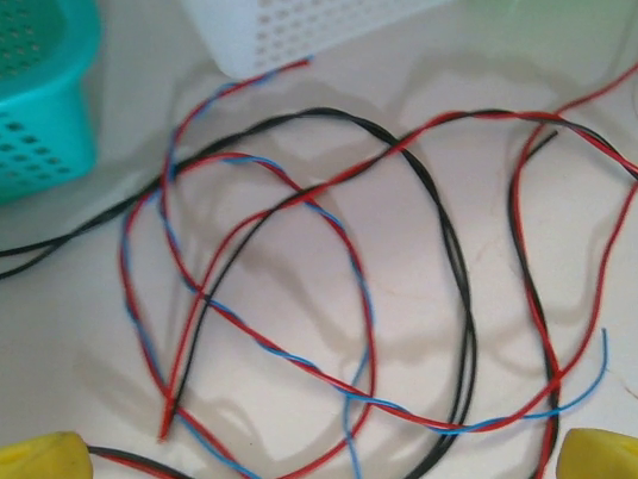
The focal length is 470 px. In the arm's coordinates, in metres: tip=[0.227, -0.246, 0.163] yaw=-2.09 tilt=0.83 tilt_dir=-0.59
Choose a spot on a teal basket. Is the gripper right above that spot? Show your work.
Teal basket: at (13, 55)
Going straight down, the gripper lands at: (302, 461)
Offset right in the image ~ -0.188 m
Offset up in the image ~ 0.247 m
Image right, in the arm's axes = (cos(yaw), sin(yaw)) = (cos(-2.09), sin(-2.09)) = (-0.496, -0.868)
Image up, in the arm's axes = (-sin(yaw), cos(yaw)) = (0.868, -0.496)
Move = offset right * image right + offset up * image up = -0.188 * (-0.496, -0.868) + 0.247 * (0.868, -0.496) = (0.308, 0.041) m
New position = tip + move = (0.227, -0.246) + (0.308, 0.041) = (0.535, -0.205) m
Distance to move = sqrt(0.308**2 + 0.041**2) = 0.311 m
Lined up (within 0.02 m)? 0.311 >= 0.02, so no
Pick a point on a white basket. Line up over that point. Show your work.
White basket: at (255, 33)
Going straight down, the gripper lands at: (302, 461)
Offset right in the image ~ -0.027 m
Offset up in the image ~ 0.213 m
Image right, in the arm's axes = (cos(yaw), sin(yaw)) = (cos(-2.09), sin(-2.09)) = (-0.496, -0.868)
Image up, in the arm's axes = (-sin(yaw), cos(yaw)) = (0.868, -0.496)
Move = offset right * image right + offset up * image up = -0.027 * (-0.496, -0.868) + 0.213 * (0.868, -0.496) = (0.198, -0.082) m
New position = tip + move = (0.227, -0.246) + (0.198, -0.082) = (0.425, -0.328) m
Distance to move = sqrt(0.198**2 + (-0.082)**2) = 0.214 m
Lined up to begin with (within 0.02 m)? 0.214 >= 0.02, so no
